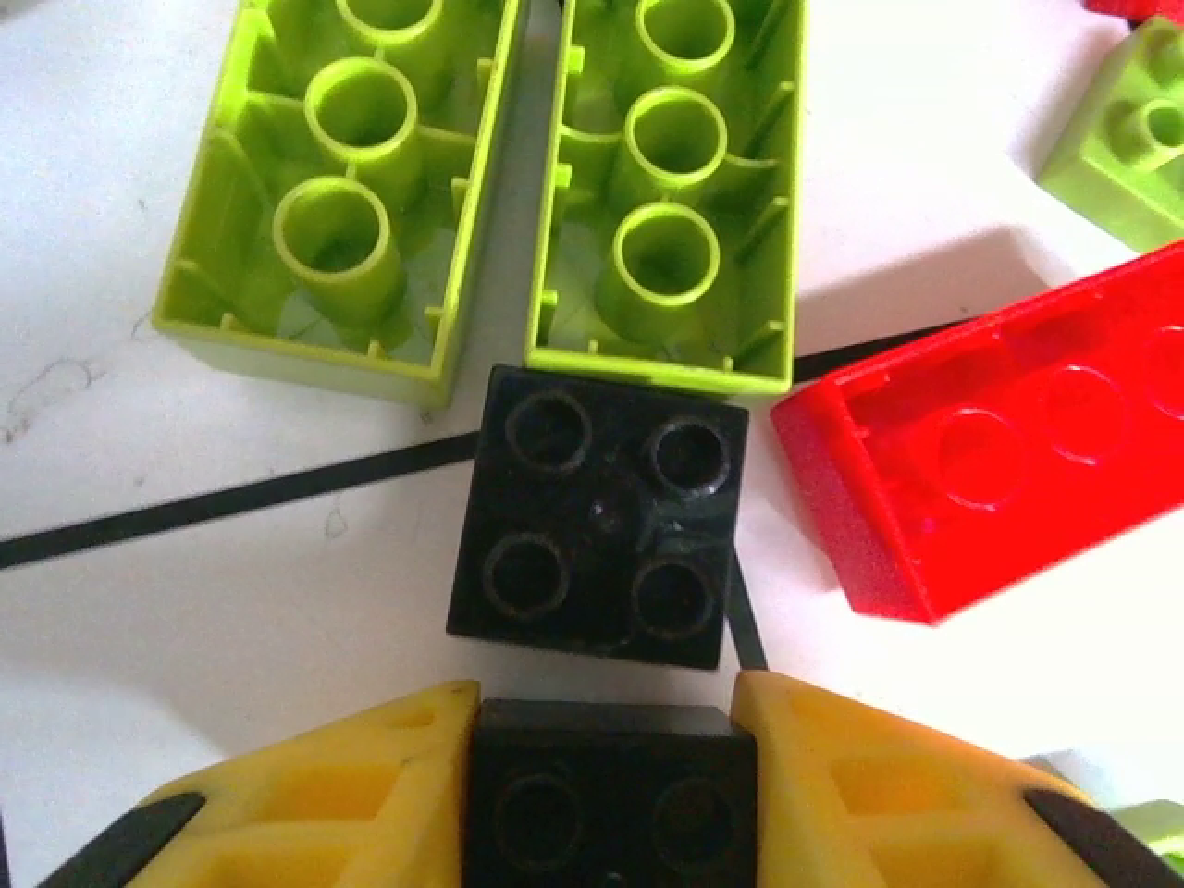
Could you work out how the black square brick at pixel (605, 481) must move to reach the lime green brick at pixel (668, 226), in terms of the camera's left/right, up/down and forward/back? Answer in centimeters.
Right: 0.8 cm / up: 3.2 cm / forward: 0.8 cm
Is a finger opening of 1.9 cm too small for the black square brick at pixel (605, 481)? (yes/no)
Yes
